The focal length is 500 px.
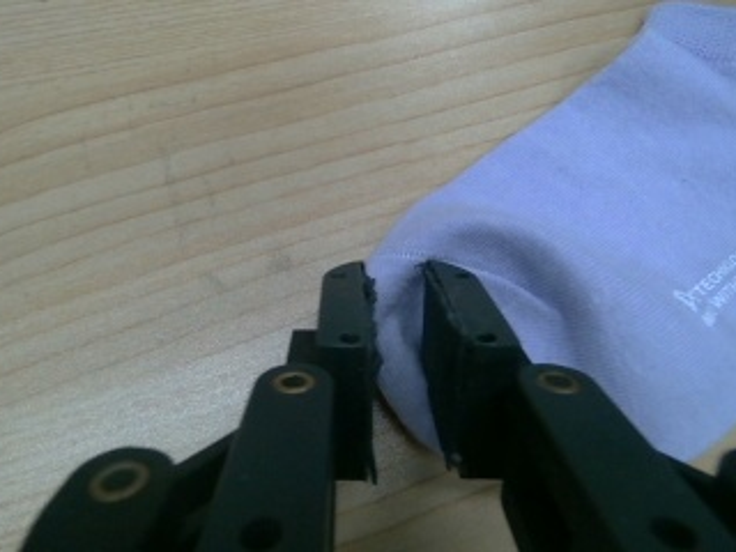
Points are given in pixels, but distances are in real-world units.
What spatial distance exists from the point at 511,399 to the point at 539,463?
1.1 centimetres

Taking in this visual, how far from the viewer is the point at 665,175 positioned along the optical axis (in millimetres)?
124

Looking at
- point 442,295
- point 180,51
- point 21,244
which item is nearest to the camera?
point 442,295

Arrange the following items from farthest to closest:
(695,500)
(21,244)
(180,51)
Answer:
(180,51) → (21,244) → (695,500)

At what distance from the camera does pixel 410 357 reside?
93mm

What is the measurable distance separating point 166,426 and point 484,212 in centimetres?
8.0

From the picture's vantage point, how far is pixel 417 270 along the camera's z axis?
3.87 inches

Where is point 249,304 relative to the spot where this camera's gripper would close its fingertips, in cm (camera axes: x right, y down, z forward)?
(-3.1, -0.1, 0.0)

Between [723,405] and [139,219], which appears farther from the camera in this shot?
[139,219]

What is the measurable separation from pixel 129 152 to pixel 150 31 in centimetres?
4.2

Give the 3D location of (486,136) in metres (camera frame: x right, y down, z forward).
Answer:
(0.033, -0.038, 0.140)

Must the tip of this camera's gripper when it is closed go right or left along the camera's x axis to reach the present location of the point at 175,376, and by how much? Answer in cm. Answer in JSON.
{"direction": "left", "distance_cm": 4.6}

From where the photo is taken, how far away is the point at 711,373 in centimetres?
9.7

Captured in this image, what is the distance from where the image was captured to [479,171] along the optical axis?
13.1cm

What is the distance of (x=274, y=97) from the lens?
0.137m

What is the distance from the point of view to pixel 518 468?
0.071 meters

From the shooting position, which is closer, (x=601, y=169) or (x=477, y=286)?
(x=477, y=286)

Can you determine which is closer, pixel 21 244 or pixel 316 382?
pixel 316 382

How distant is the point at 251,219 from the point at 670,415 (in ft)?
0.318

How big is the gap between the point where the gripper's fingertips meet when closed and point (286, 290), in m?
0.023

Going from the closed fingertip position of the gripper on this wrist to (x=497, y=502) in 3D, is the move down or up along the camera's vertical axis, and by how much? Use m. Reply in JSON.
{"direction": "down", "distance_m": 0.039}

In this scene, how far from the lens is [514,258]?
0.101 metres

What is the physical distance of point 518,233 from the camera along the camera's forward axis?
0.332 feet

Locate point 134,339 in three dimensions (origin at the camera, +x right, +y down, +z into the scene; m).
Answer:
(-0.052, 0.014, 0.108)

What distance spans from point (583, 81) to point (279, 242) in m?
0.104

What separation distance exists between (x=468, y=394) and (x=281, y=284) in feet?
0.187

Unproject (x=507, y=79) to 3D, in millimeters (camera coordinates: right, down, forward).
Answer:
(41, -58, 148)
